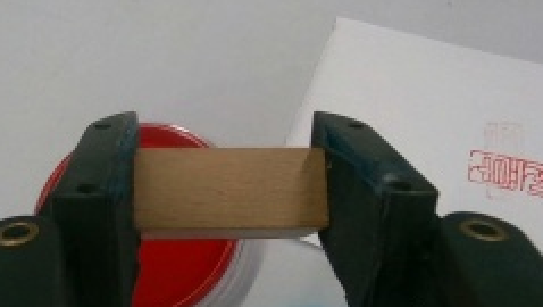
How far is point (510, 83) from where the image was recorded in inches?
8.29

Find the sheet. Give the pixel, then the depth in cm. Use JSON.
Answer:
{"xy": [500, 85], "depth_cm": 21.0}

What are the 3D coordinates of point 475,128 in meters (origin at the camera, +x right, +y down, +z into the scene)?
(0.077, -0.009, 0.202)

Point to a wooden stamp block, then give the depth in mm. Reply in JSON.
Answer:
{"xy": [230, 192], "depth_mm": 100}

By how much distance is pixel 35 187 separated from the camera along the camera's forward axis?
19.1 cm

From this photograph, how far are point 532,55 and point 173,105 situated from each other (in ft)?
0.479

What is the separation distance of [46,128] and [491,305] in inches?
7.43

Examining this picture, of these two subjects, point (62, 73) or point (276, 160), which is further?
point (62, 73)

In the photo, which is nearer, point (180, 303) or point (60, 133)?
point (180, 303)

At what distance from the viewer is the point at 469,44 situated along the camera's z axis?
21.9 cm

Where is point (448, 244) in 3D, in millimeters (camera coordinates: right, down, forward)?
(26, 14, 77)

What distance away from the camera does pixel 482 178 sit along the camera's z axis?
7.58 inches

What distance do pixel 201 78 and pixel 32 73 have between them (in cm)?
7.9

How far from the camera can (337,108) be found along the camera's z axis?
206 millimetres

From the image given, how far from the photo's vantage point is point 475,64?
215mm

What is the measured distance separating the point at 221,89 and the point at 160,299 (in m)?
0.093

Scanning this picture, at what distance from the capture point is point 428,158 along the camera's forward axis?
0.196 meters

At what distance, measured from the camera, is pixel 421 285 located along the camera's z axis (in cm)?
8.4

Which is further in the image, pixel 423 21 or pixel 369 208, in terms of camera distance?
pixel 423 21
